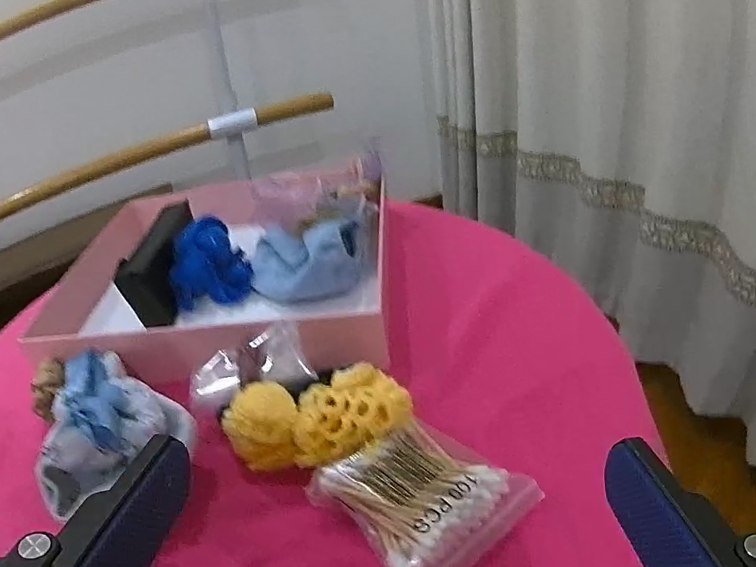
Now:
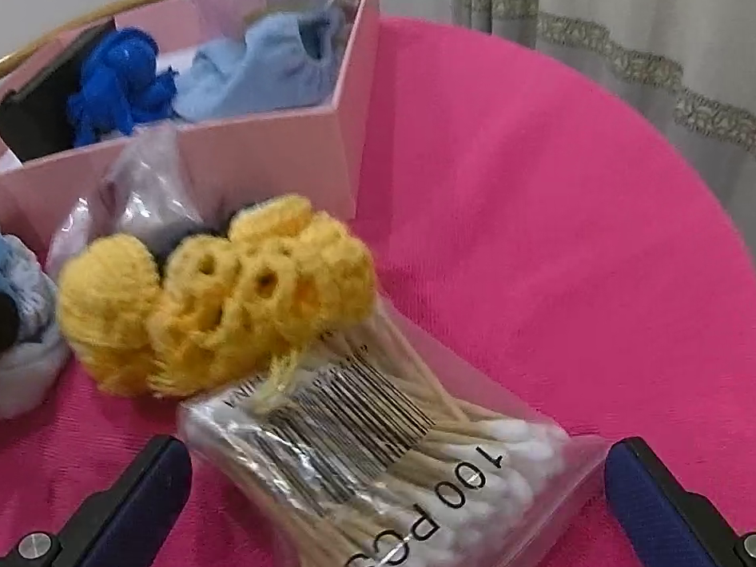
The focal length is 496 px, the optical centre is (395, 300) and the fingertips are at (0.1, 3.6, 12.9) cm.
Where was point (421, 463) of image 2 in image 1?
[438, 484]
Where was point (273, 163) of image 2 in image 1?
[347, 342]
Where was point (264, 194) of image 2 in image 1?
[346, 360]
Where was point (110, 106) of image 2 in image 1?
[205, 280]
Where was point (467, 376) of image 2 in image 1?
[459, 449]
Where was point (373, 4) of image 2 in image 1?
[386, 203]
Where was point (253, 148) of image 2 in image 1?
[336, 334]
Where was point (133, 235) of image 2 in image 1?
[275, 382]
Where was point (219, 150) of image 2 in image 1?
[316, 334]
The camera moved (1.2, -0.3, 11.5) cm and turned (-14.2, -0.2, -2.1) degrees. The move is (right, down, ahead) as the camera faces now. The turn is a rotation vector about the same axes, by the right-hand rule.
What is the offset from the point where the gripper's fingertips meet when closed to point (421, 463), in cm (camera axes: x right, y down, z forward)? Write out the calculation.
Match in image 1: (438, 484)
Lens distortion: too large to triangulate
Depth ~ 8.5 cm
Right of the camera = (x - centre x) * depth / focal length = (421 - 395) * 8.5 / 496 = 0.4 cm
Down from the camera = (y - centre y) * depth / focal length = (463 - 300) * 8.5 / 496 = 2.8 cm
From the fingertips = (right, down, depth) - fingertips = (0.4, 2.8, 8.5) - (0.1, 3.6, 12.9) = (0.3, -0.8, -4.4) cm
Between the fingers? no
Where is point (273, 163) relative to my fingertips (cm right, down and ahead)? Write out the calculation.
Match in image 1: (347, 342)
Lens distortion: too large to triangulate
Depth ~ 14.3 cm
Right of the camera ~ -3.7 cm
Down from the camera ~ -4.2 cm
From the fingertips = (right, down, depth) - fingertips = (-3.7, -4.2, 14.3) - (0.1, 3.6, 12.9) = (-3.8, -7.8, 1.4) cm
Between the fingers? no
